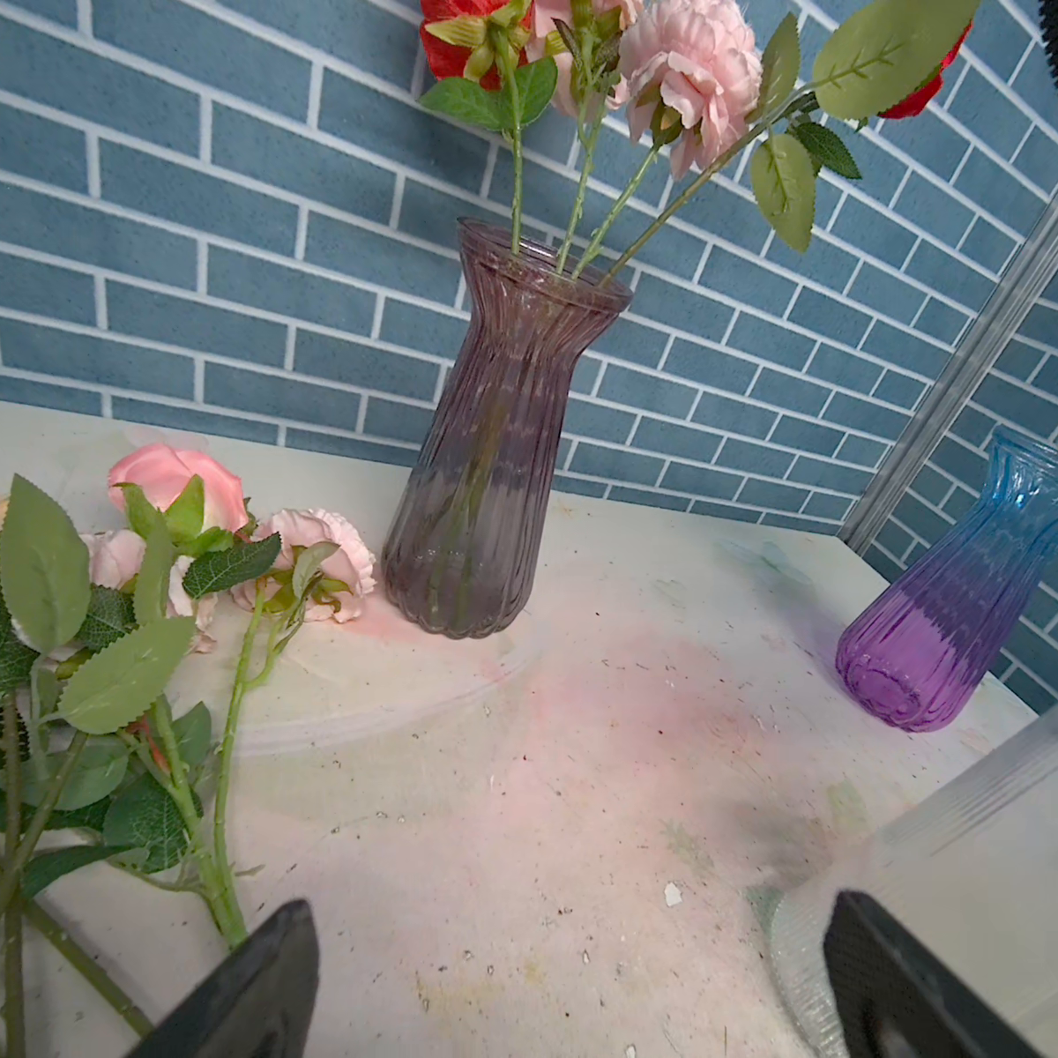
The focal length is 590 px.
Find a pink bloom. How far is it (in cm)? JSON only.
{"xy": [690, 63], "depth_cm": 29.9}
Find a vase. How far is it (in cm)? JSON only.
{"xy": [461, 553], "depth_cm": 36.1}
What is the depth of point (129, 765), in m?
0.241
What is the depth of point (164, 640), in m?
0.249
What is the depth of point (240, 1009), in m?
0.070
